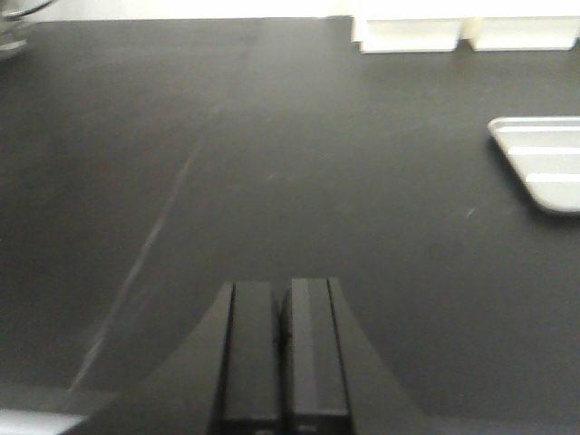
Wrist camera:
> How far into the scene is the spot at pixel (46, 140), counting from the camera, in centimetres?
About 47.7 cm.
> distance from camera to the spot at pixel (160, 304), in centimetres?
About 29.1 cm.
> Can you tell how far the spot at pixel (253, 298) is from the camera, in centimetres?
About 10.9 cm.
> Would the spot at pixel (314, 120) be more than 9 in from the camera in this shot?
Yes.
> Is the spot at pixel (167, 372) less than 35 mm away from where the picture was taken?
No.
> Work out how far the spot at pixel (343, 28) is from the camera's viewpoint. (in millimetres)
About 748 mm.
